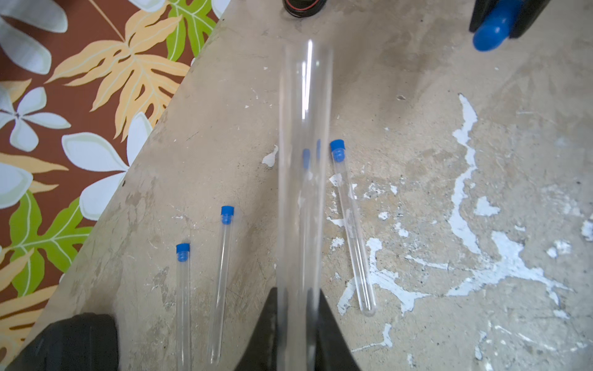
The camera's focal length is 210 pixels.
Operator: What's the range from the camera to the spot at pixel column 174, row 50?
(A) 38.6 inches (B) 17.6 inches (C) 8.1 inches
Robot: B
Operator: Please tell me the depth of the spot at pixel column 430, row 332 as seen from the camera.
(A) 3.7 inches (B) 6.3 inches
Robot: B
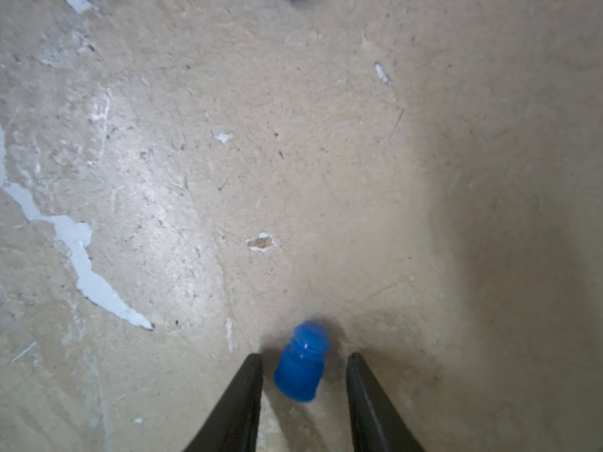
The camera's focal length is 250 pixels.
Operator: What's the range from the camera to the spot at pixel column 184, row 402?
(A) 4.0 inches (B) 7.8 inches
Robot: A
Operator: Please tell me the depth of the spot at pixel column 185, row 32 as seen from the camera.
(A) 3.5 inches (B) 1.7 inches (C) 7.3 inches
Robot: A
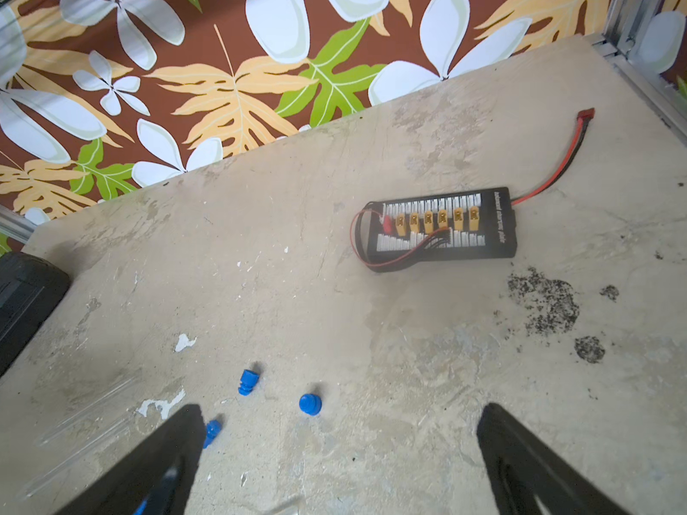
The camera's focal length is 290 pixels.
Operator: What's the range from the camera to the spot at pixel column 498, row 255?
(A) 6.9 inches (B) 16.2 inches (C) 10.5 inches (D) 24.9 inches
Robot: C
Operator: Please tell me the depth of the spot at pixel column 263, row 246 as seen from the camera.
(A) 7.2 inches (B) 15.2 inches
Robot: B
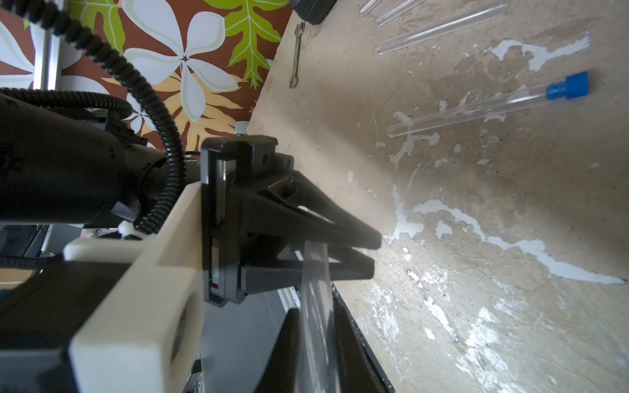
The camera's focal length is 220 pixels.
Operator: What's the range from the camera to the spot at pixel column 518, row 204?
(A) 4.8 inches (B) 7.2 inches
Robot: B
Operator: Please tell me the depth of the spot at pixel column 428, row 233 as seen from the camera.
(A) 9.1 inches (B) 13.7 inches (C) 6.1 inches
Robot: A
